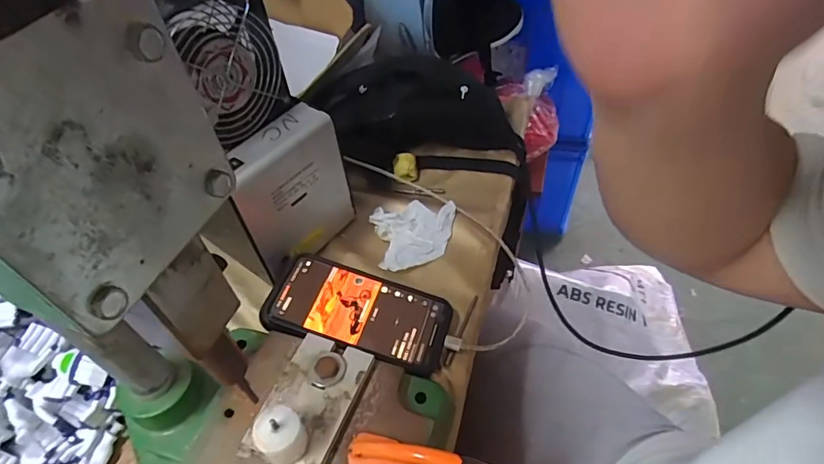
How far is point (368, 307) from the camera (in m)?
0.43
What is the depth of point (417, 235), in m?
0.51
